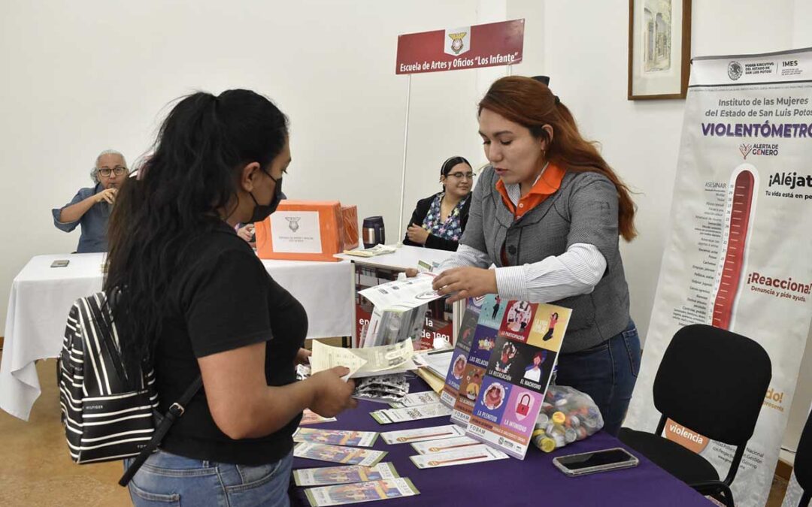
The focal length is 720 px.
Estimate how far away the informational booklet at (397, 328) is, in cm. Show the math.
Edge pixels: (363, 328), (424, 324)
Actual size ≈ 14.4 cm
Size in pixels = √((424 - 363)² + (328 - 324)²) = 61 px
Distance = focal length × actual size / size in pixels = 720 × 14.4 / 61 = 170.0 cm
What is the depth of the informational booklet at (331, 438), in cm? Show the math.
Edge pixels: (293, 434), (376, 440)
Actual size ≈ 18.7 cm
Size in pixels = √((376 - 293)² + (440 - 434)²) = 83 px
Distance = focal length × actual size / size in pixels = 720 × 18.7 / 83 = 162.2 cm
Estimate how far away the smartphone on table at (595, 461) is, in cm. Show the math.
Edge pixels: (556, 467), (635, 455)
Actual size ≈ 16.1 cm
Size in pixels = √((635 - 556)² + (467 - 455)²) = 80 px
Distance = focal length × actual size / size in pixels = 720 × 16.1 / 80 = 144.9 cm
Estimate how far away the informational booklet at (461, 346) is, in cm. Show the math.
Edge pixels: (476, 298), (446, 406)
Actual size ≈ 27.1 cm
Size in pixels = √((476 - 446)² + (406 - 298)²) = 112 px
Distance = focal length × actual size / size in pixels = 720 × 27.1 / 112 = 174.2 cm
